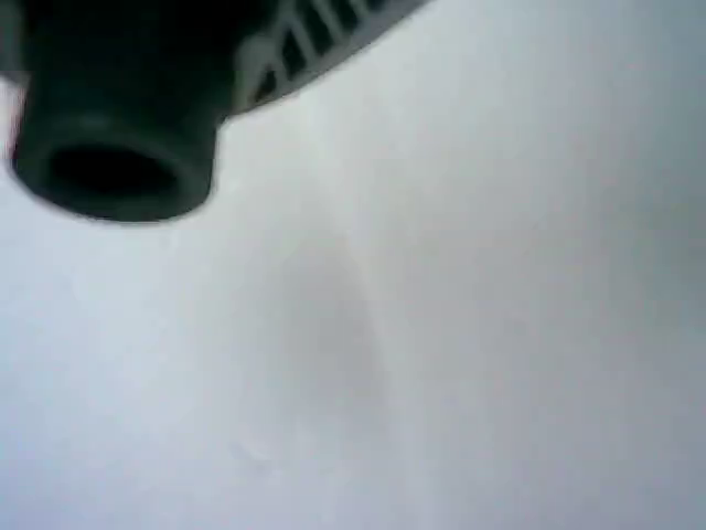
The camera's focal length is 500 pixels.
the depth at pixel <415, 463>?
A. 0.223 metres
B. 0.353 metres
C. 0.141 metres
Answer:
A
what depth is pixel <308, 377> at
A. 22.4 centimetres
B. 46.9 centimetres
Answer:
A
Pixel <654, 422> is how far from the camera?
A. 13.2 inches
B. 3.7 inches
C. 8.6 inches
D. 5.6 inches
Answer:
C
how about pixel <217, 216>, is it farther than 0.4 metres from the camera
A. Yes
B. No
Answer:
B
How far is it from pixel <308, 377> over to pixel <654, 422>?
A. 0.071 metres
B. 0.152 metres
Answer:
B
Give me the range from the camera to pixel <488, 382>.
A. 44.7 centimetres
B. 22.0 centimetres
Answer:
B
